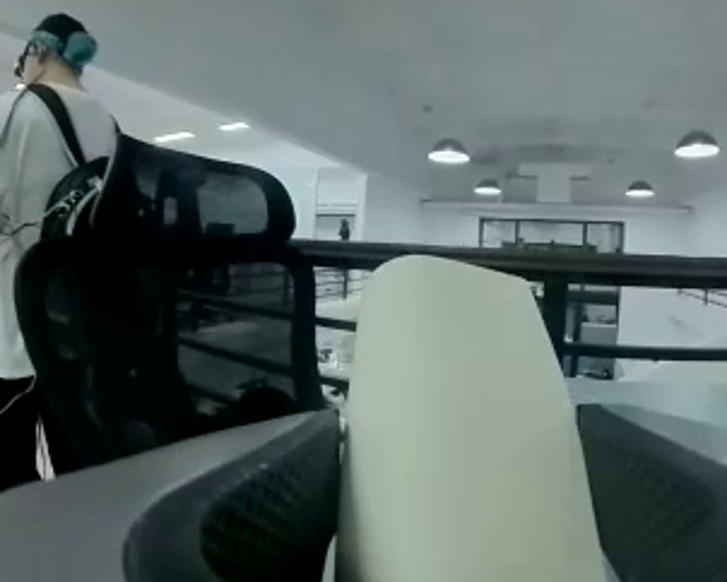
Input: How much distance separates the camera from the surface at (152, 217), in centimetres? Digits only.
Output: 49.2
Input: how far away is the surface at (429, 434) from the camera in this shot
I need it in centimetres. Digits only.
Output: 8.9
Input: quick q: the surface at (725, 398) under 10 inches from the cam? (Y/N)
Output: N
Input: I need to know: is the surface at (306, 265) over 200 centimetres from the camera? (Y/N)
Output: N
